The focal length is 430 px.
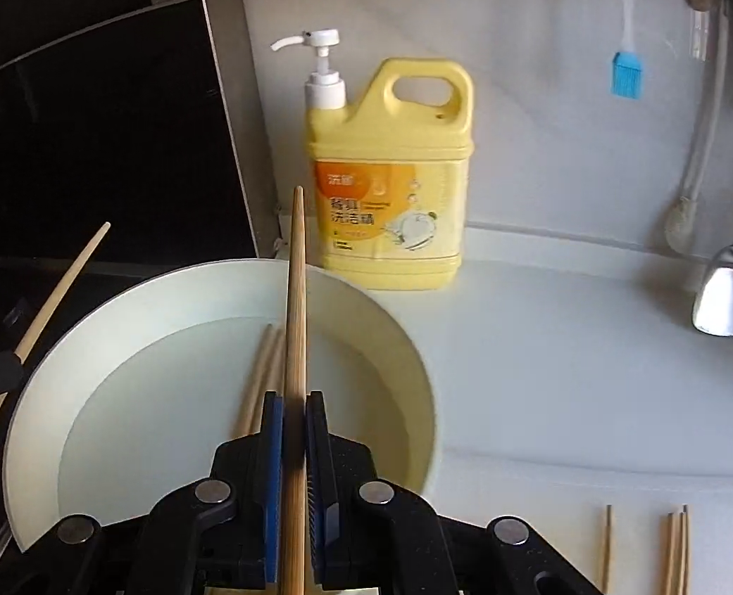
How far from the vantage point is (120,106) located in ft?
1.092

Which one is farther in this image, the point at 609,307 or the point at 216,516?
the point at 609,307

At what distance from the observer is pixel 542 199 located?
16.77 inches

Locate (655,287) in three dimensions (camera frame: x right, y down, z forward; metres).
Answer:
(0.350, -0.014, 0.436)

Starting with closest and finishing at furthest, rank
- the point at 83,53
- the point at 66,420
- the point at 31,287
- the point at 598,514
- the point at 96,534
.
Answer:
the point at 96,534 < the point at 598,514 < the point at 66,420 < the point at 83,53 < the point at 31,287

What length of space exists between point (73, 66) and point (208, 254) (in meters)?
0.251

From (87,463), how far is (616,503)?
0.388m

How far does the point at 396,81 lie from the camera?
342 millimetres

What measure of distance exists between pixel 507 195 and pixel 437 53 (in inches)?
6.33

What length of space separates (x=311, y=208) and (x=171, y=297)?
20.0cm

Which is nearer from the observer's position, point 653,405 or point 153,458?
point 153,458

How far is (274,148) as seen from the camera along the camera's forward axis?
17.26 inches

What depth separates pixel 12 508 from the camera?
16.8 cm

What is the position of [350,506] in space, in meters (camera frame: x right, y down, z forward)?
(-0.002, 0.039, 0.075)

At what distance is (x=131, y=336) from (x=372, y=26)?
1.159ft

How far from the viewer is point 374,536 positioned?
69 mm

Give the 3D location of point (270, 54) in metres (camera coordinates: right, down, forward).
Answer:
(-0.085, -0.238, 0.367)

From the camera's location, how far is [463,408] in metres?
0.326

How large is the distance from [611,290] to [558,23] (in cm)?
28.1

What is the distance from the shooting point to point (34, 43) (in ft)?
0.938

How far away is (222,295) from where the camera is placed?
1.166 ft

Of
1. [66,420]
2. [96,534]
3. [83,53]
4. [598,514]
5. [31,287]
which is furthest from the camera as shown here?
[31,287]

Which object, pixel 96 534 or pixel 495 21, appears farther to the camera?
pixel 495 21
